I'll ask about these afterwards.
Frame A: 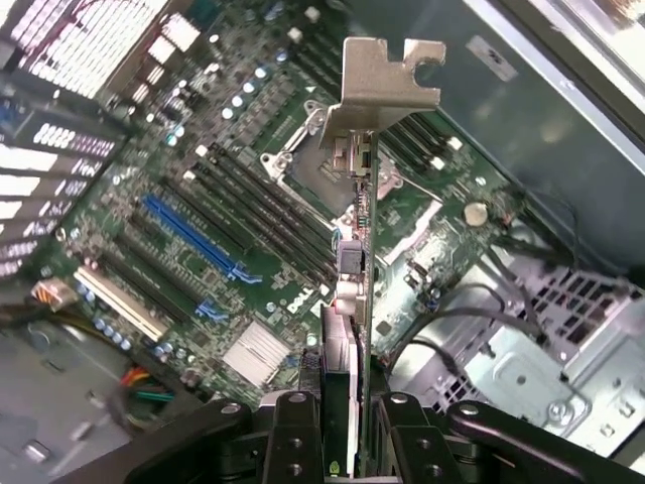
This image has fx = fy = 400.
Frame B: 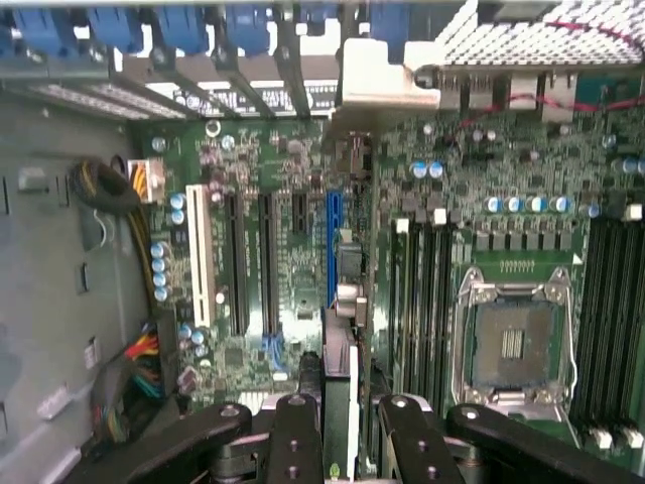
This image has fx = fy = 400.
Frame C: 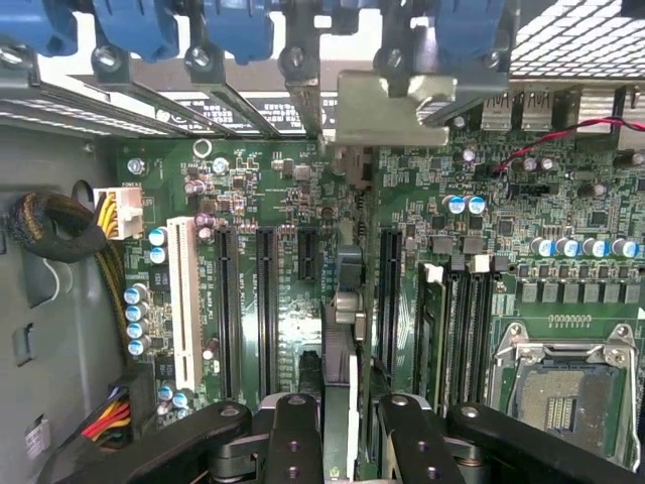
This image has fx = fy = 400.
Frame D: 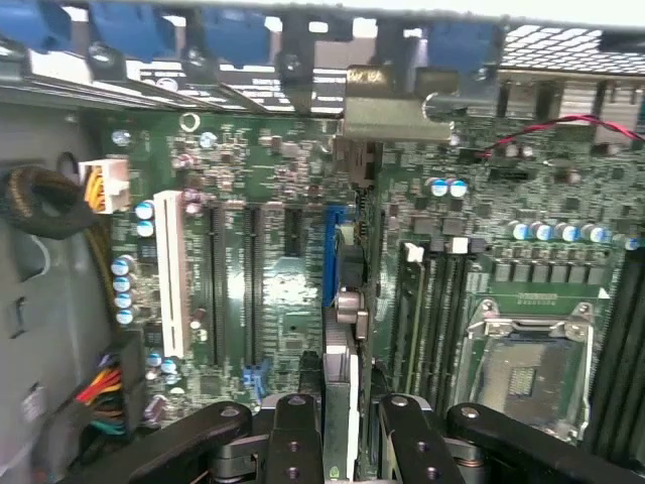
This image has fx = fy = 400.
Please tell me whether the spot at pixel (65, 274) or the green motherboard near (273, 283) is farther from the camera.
green motherboard near (273, 283)
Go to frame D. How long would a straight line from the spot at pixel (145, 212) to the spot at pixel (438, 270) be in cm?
15.2
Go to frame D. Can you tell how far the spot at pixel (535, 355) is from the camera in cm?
22.6
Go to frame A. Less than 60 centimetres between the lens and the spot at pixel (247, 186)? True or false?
True
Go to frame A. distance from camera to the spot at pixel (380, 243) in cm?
33.4
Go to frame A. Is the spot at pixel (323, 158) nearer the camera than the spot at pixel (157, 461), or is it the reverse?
spot at pixel (157, 461)
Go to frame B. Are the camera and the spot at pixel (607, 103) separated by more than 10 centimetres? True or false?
True
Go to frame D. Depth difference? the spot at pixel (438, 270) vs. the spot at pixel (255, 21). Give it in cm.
13.8
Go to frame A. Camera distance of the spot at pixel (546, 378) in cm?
26.5
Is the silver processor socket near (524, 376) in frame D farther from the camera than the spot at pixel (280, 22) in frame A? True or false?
False
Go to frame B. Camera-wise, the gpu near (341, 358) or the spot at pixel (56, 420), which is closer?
gpu near (341, 358)
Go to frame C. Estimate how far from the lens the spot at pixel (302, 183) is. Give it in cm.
19.5
